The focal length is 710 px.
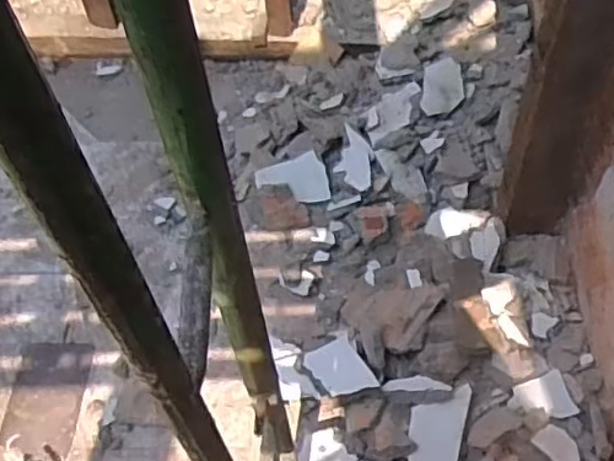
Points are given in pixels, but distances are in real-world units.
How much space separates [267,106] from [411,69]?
1.254ft

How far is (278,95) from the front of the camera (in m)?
1.875

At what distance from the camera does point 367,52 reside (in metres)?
1.899

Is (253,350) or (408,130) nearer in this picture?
(253,350)

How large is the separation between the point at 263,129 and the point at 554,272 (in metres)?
0.757

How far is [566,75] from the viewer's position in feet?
3.798

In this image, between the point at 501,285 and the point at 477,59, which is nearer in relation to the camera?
the point at 501,285

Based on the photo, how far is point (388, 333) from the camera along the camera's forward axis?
1.380 meters

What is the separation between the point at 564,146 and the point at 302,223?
60.8 centimetres

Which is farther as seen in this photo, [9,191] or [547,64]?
[9,191]

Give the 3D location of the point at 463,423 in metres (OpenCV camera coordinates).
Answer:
(0.278, 0.342, 1.258)

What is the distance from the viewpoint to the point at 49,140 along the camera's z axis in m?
0.244

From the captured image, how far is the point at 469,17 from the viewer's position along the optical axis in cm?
184.5

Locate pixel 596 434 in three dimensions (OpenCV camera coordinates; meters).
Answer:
(0.510, 0.360, 1.238)

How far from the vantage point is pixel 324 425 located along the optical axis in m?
1.382

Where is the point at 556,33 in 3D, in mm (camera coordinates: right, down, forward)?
(389, -306, 1092)

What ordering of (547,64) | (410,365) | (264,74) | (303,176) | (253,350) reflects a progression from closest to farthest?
(253,350), (547,64), (410,365), (303,176), (264,74)

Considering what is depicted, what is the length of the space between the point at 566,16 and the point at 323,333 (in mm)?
782

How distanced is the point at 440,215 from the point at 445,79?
37.6 cm

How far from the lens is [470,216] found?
1.581m

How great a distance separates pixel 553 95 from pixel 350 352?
599mm

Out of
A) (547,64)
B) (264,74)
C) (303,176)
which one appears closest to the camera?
(547,64)

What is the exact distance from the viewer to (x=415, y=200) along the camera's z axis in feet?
5.360
